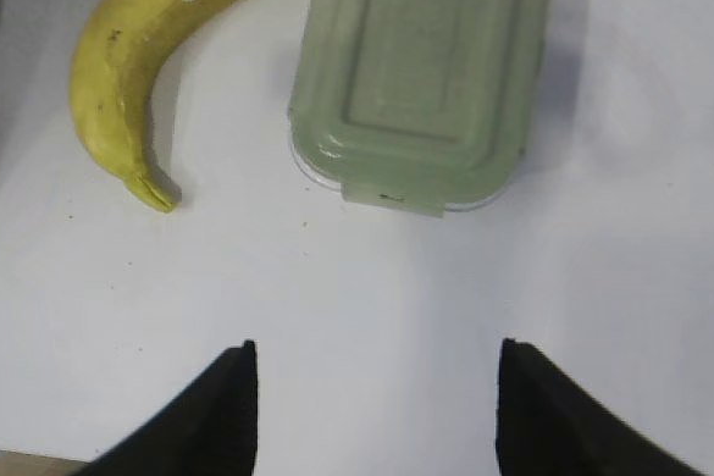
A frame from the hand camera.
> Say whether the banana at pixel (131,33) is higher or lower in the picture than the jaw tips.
Higher
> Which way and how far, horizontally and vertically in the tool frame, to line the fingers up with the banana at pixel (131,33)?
Left 0.115 m and up 0.051 m
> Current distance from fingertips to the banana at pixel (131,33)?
Around 0.253 m
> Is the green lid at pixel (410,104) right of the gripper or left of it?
Right
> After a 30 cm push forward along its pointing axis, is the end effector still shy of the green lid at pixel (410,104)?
No
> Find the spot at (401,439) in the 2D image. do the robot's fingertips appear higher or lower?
Higher
